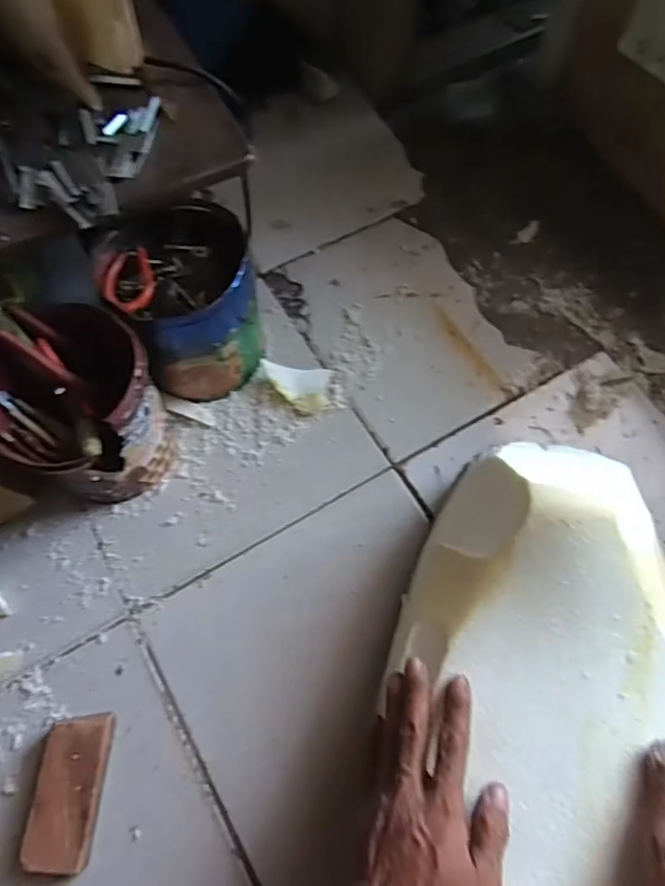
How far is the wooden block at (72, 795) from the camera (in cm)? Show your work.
Edges: (80, 717), (48, 876)
Actual size ≈ 13.6 cm
Size in the image = √((80 - 48)² + (876 - 717)²) = 162 px
Focal length ≈ 600 px
Distance = focal length × actual size / size in the image = 600 × 13.6 / 162 = 50.4 cm
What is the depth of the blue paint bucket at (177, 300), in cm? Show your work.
Edges: (152, 213), (214, 401)
Actual size ≈ 20.7 cm
Size in the image = √((214 - 152)² + (401 - 213)²) = 198 px
Distance = focal length × actual size / size in the image = 600 × 20.7 / 198 = 62.7 cm
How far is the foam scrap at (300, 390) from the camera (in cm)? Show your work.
Edges: (259, 370), (331, 383)
Actual size ≈ 8.0 cm
Size in the image = √((331 - 259)² + (383 - 370)²) = 73 px
Distance = focal length × actual size / size in the image = 600 × 8.0 / 73 = 65.8 cm
